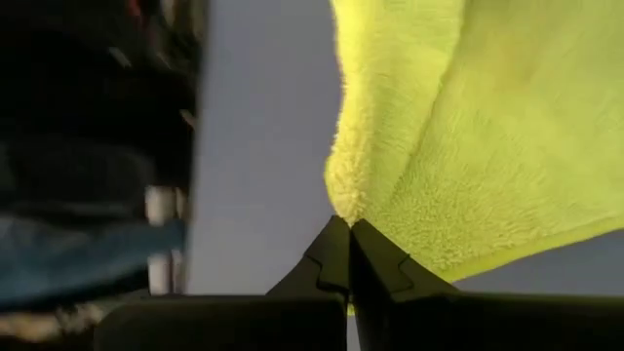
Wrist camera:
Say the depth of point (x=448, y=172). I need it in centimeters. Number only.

17.6

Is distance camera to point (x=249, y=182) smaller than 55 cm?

Yes.

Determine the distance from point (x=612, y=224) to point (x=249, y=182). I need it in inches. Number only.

10.7

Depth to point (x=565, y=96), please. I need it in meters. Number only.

0.161

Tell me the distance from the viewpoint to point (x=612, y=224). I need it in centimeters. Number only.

15.2

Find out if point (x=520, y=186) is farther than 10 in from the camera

No.

